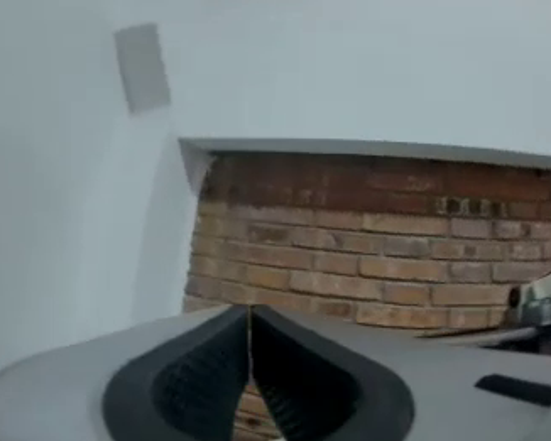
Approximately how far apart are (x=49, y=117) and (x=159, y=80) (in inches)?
11.37

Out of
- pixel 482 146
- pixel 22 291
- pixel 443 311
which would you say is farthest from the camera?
pixel 443 311

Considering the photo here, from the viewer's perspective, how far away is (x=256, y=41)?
63.6cm

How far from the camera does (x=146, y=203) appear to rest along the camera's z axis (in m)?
0.569

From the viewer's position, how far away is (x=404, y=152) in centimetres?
58.8

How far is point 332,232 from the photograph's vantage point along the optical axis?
2.225 ft

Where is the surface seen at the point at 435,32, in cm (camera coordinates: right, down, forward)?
(46.5, -50.3, 54.2)

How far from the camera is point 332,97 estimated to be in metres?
0.571

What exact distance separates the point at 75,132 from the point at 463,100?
932 millimetres

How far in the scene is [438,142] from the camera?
0.516m

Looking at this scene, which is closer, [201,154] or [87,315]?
[87,315]

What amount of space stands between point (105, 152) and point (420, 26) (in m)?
0.938

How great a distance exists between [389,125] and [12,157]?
79.5cm

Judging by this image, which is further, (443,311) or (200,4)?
(200,4)

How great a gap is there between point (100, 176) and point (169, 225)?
8.79 inches

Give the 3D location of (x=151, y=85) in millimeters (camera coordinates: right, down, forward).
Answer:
(-329, -356, 566)

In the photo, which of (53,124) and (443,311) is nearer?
(53,124)

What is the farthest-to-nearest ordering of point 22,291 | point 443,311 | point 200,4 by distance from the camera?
1. point 200,4
2. point 443,311
3. point 22,291

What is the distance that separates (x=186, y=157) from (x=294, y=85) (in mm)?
365

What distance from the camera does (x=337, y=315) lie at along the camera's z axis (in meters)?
0.641

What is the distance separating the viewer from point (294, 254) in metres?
0.686

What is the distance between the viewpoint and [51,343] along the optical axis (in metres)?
0.435

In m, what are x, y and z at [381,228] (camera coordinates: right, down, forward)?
(0.277, 0.026, 0.655)
